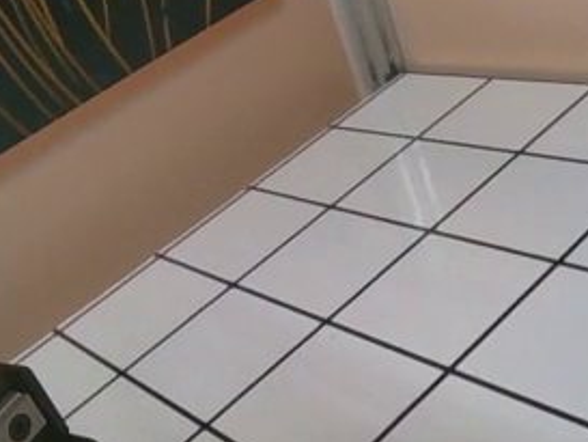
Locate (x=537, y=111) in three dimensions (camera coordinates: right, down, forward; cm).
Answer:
(18.5, -8.2, 66.0)

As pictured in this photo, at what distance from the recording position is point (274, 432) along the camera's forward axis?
45.3cm

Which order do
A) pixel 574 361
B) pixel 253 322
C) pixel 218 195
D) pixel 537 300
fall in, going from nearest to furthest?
1. pixel 574 361
2. pixel 537 300
3. pixel 253 322
4. pixel 218 195

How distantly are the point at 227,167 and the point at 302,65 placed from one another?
0.417 feet

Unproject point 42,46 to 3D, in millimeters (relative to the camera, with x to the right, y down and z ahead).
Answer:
(-195, -133, 677)

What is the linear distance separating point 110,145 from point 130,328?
0.626 feet

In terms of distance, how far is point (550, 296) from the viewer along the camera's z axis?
18.47 inches

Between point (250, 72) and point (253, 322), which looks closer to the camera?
point (253, 322)

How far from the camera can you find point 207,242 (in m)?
0.667

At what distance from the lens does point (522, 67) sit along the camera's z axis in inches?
30.30

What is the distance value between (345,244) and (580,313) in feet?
0.613

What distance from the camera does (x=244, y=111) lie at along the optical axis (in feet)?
2.625

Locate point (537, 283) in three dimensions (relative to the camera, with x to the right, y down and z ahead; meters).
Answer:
(0.139, 0.036, 0.486)

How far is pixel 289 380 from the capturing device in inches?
19.17

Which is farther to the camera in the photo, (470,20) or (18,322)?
(470,20)

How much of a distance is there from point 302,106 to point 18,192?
0.292 metres

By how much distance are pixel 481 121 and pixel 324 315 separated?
0.779 ft

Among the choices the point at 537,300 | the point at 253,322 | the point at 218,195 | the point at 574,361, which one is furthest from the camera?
the point at 218,195

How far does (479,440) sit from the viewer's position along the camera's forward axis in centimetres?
39.6

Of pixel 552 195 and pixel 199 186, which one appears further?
pixel 199 186

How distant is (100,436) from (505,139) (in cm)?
36.0

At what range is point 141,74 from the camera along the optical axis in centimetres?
73.3

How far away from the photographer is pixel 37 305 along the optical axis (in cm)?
69.6
